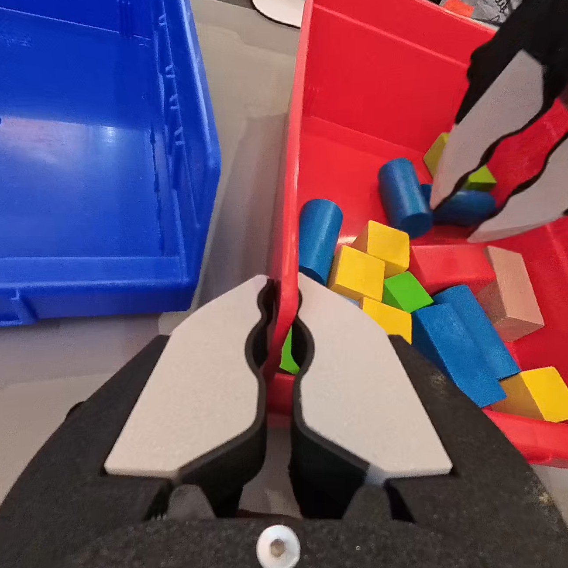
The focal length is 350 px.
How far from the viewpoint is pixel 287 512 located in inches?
6.14

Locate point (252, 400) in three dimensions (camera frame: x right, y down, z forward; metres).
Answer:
(-0.007, 0.026, 0.075)

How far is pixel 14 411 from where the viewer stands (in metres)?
0.147

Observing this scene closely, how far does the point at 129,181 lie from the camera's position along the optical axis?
23.0 cm

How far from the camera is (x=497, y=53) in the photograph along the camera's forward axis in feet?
0.571

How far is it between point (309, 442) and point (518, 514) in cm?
3.6

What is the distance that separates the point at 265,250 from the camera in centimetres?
23.6

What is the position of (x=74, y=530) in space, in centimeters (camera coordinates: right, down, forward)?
(-3.3, 3.8, 5.2)

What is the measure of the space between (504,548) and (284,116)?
1.096 ft

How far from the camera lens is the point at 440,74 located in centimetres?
30.4

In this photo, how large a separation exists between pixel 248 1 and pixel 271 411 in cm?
47.3

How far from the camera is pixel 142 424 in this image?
6.9 centimetres

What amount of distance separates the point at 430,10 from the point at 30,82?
0.291 meters

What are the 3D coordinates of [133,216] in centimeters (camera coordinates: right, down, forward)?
(-9.1, -4.0, 21.6)

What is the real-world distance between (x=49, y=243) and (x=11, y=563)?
0.178 meters

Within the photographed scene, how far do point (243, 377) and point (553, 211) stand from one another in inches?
7.59

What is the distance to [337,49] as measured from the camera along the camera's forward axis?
293 millimetres

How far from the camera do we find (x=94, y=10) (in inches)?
11.62

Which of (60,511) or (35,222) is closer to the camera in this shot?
(60,511)
